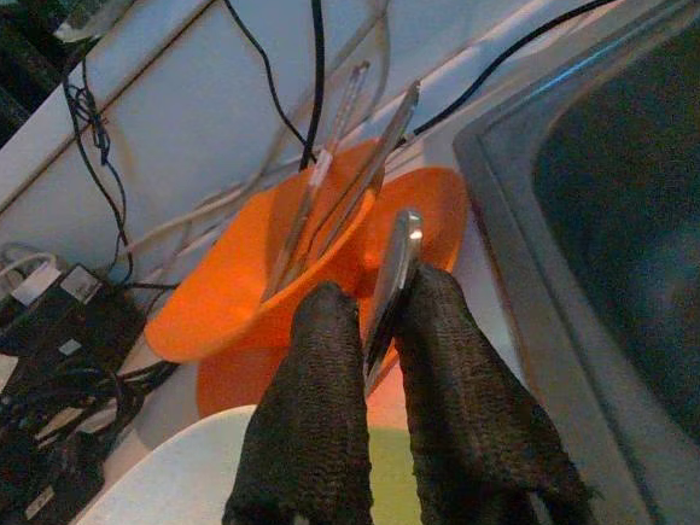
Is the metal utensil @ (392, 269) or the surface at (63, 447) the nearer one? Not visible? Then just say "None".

metal utensil @ (392, 269)

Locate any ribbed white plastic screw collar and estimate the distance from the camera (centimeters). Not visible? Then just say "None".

None

